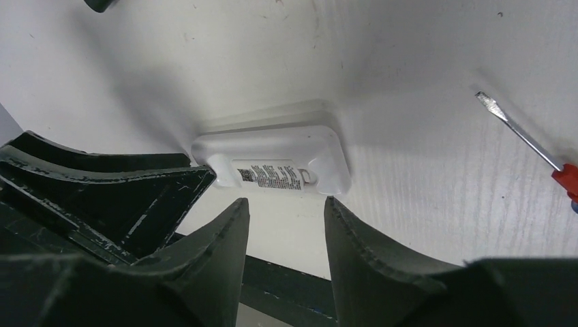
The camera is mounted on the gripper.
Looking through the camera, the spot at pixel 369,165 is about 0.17 m away.
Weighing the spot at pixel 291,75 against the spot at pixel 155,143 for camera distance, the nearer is the spot at pixel 291,75.
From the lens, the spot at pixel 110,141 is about 0.34 m away.
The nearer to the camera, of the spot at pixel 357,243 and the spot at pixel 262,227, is the spot at pixel 357,243.
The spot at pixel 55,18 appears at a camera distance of 0.25 m.
